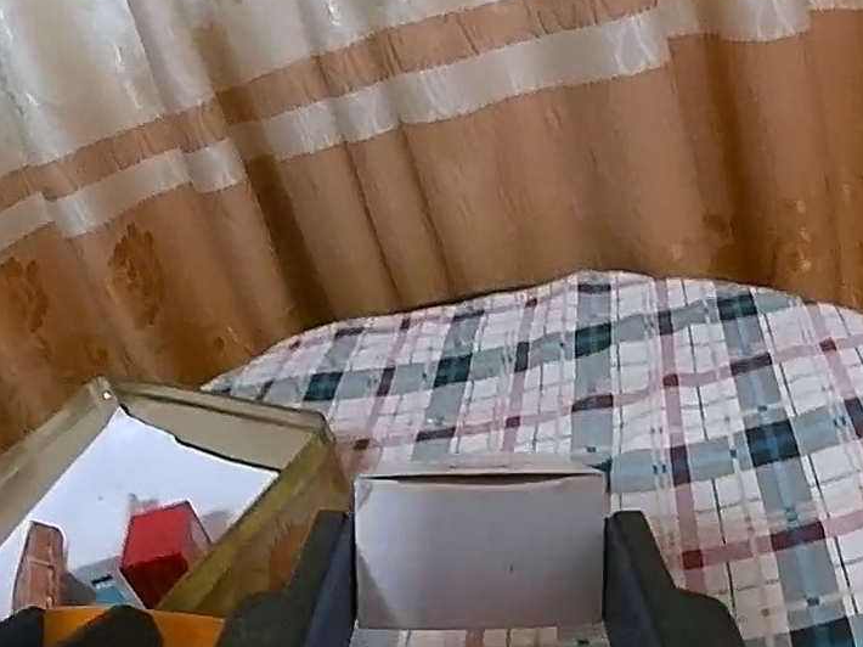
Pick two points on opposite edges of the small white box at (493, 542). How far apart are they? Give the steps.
True size ≈ 3.8 cm
Edge pixels: (356, 542), (603, 542)
Size in the image = 603 - 356 = 247 px
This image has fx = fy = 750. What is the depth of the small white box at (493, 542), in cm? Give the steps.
Distance from the camera = focal length · true size / size in the image = 750 · 3.8 / 247 = 11.5 cm
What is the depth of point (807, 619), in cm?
22.1
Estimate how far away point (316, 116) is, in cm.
50.2
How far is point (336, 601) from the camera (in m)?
0.103
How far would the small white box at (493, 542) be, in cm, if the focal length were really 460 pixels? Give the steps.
Distance from the camera = focal length · true size / size in the image = 460 · 3.8 / 247 = 7.1 cm
